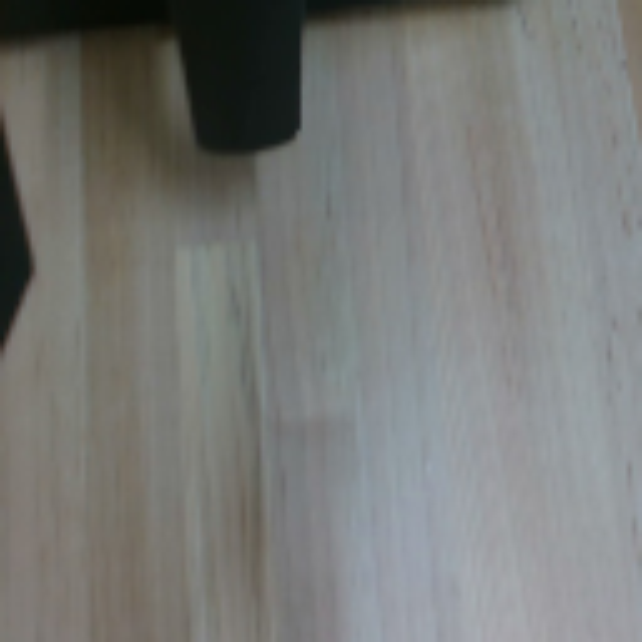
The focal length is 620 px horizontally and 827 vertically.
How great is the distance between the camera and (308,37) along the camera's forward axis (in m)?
0.251

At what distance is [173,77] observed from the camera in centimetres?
24.8

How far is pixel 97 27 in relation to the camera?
0.811 ft

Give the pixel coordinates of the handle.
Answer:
[243, 72]

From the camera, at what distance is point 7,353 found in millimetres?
227
